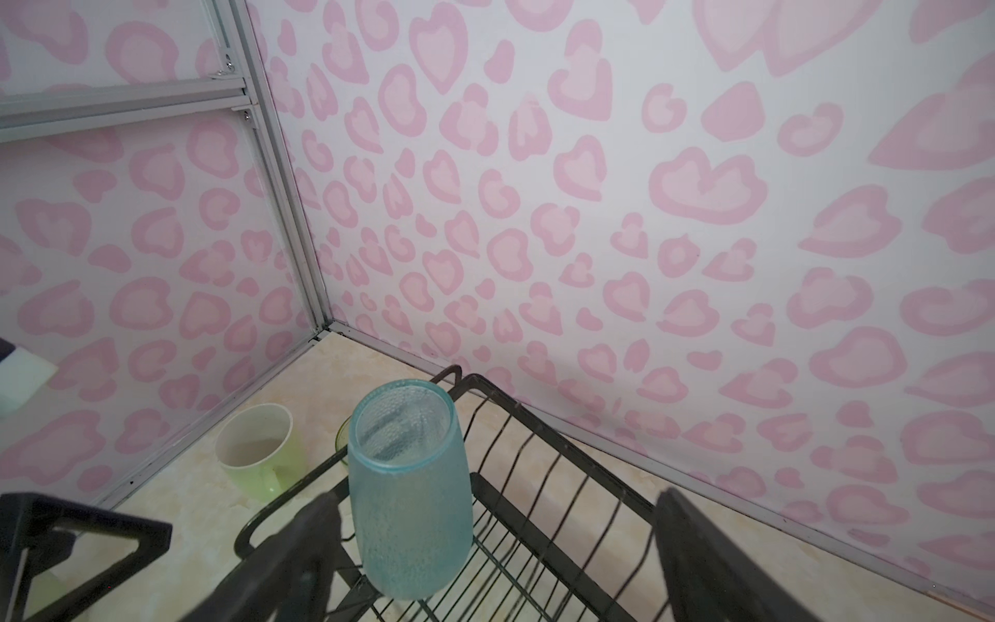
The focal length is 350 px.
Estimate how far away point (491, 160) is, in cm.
42.2
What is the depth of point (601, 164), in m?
0.37
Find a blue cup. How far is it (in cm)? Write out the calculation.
Position in the image: (410, 496)
Opposite edges: (350, 497), (470, 483)
Apparent size = √((470 − 350)² + (497 − 483)²) = 121 px
Actual size ≈ 6.6 cm
Depth = focal length × actual size / apparent size = 350 × 6.6 / 121 = 19.1 cm
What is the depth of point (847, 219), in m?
0.31
